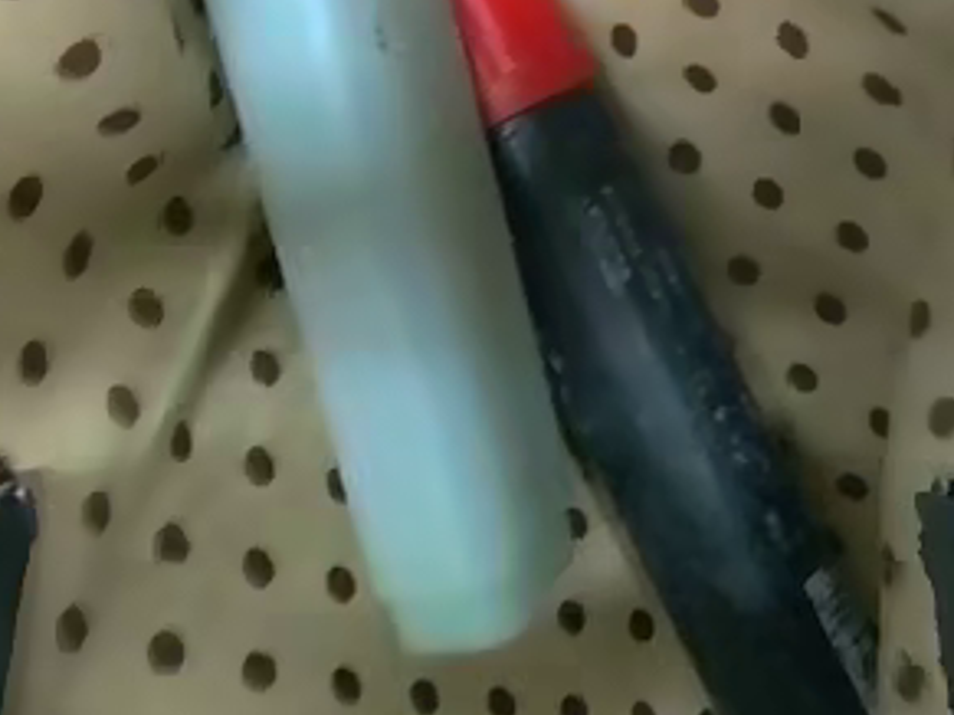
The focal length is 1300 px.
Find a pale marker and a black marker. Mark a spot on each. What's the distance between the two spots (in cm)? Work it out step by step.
Pale marker: pixel (355, 241), depth ≈ 11.5 cm
Black marker: pixel (663, 437), depth ≈ 11.5 cm
Difference across the image ≈ 3.2 cm
Depth difference = 11.5 − 11.5 = 0.0 cm
Straight-line distance = √(difference across the image² + depth difference²) = √(3.2² + 0.0²) = 3.2 cm
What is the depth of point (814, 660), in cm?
11.2
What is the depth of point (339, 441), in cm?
11.1
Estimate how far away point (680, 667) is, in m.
0.13
